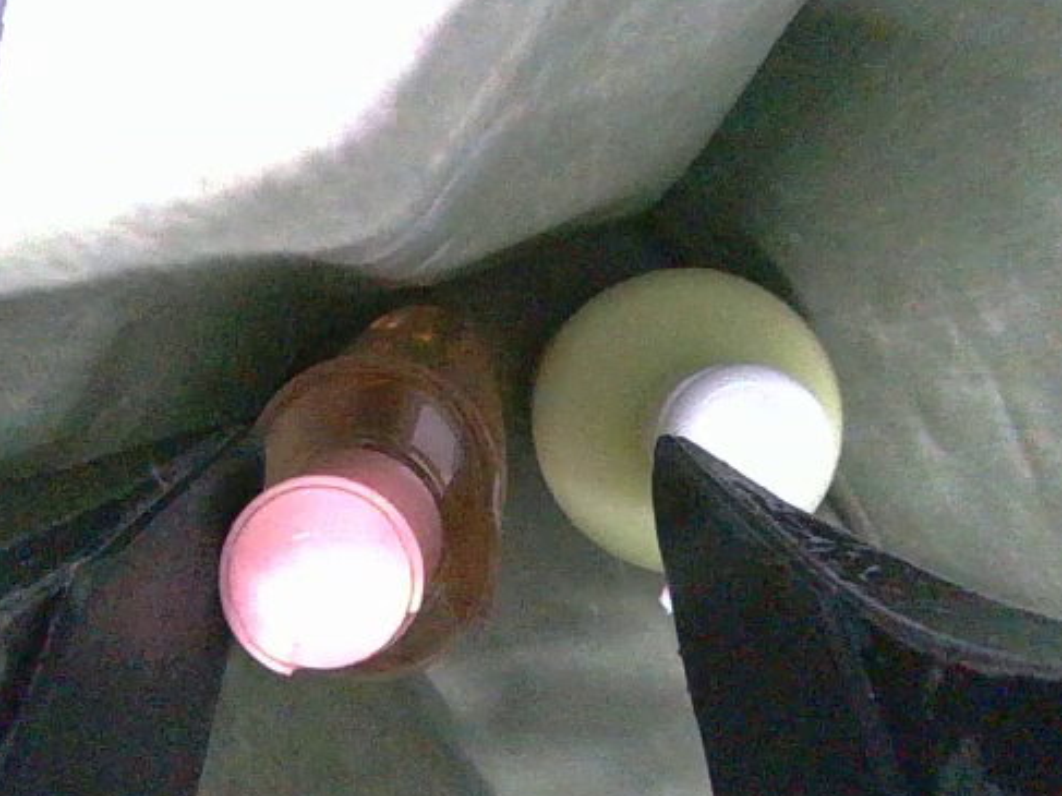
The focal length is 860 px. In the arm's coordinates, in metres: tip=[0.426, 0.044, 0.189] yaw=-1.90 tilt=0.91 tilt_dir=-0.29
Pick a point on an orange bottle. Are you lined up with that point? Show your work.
Orange bottle: at (363, 561)
Where the gripper would land if lowered straight down: (471, 451)
Error right in the image: about -0.012 m
Error up in the image: about -0.011 m
Image right, in the arm's axes = (cos(yaw), sin(yaw)) = (cos(-1.90), sin(-1.90)) = (-0.323, -0.946)
Image up, in the arm's axes = (-sin(yaw), cos(yaw)) = (0.946, -0.323)
Move = error right * image right + error up * image up = -0.012 * (-0.323, -0.946) + (-0.011) * (0.946, -0.323) = (-0.007, 0.015) m
New position = tip + move = (0.426, 0.044) + (-0.007, 0.015) = (0.419, 0.059) m
Distance to move = sqrt((-0.007)^2 + 0.015^2) = 0.017 m
Lined up (within 0.02 m)? 0.017 < 0.02, so yes
